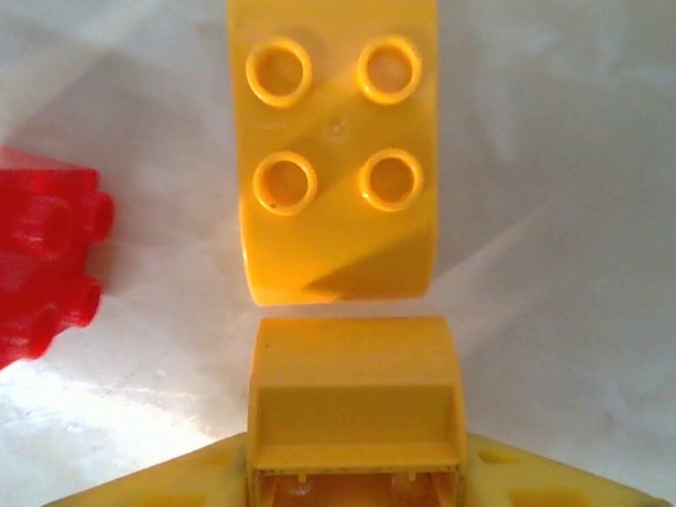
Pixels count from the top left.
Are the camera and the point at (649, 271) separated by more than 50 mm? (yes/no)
yes
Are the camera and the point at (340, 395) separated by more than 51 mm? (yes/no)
yes
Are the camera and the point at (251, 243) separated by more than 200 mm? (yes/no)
no
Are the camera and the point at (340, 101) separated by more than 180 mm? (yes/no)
no
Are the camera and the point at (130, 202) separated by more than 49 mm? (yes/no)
yes
